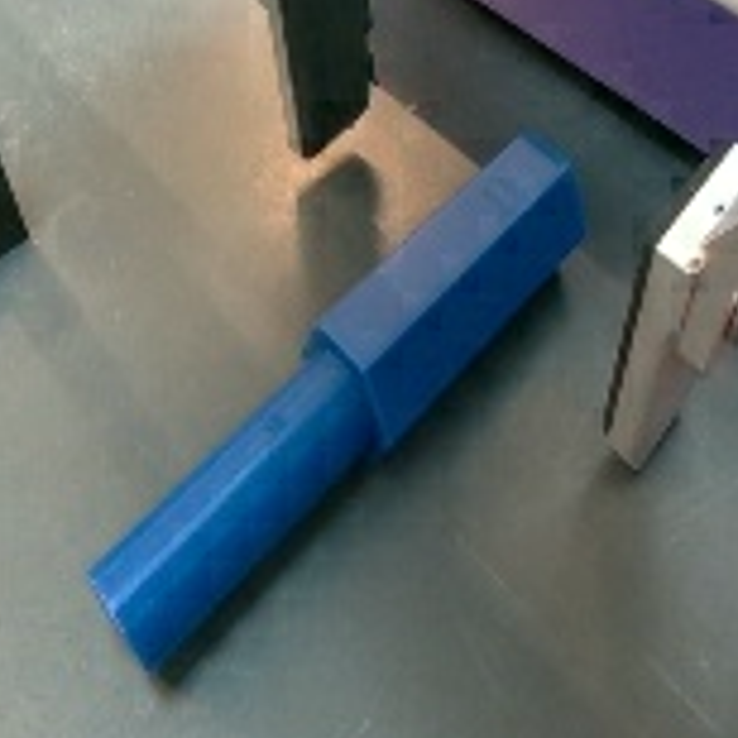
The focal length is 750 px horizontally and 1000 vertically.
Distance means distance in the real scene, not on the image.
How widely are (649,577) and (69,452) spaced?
0.103 meters

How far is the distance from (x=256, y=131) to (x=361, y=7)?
0.035m

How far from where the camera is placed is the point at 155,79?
0.196 metres

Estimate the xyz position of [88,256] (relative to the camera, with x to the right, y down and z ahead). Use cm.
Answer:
(-5.9, -1.8, 16.4)

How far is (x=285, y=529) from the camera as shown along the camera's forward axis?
0.391 feet

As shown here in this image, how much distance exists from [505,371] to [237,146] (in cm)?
7.9

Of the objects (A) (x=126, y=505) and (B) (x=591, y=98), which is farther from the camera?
(B) (x=591, y=98)

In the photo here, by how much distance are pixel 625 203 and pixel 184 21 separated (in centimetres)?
12.3

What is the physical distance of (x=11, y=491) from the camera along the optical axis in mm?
135

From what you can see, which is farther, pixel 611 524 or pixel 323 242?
pixel 323 242

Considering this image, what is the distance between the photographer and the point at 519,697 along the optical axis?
110mm

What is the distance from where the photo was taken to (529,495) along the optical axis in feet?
0.420

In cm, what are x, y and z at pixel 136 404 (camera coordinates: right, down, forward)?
(-4.3, 0.5, 14.3)

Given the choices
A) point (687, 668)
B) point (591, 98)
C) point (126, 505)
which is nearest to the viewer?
point (687, 668)

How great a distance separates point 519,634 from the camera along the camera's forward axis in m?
0.115

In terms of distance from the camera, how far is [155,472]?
0.135 metres

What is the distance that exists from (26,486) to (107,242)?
0.155ft

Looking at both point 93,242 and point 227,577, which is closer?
point 227,577

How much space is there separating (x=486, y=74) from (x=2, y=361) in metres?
0.122

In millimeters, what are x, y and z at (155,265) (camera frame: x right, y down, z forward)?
(-44, -16, 162)

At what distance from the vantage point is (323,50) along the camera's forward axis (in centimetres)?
16.5

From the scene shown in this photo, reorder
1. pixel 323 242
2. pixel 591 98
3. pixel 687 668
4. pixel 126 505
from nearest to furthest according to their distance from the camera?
pixel 687 668
pixel 126 505
pixel 323 242
pixel 591 98

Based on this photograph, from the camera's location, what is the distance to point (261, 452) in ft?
0.379
